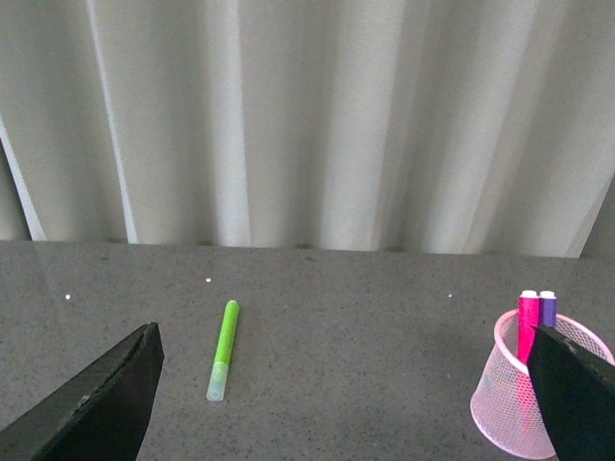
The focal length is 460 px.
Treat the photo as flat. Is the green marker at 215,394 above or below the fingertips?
below
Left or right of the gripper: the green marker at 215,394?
left
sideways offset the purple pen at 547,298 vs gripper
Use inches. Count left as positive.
-7.1
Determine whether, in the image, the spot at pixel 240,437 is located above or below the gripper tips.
below
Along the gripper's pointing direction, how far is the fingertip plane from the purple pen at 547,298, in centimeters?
20.1
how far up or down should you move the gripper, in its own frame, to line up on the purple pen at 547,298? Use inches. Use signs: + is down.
5.4
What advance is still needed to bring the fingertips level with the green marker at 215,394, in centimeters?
22.5
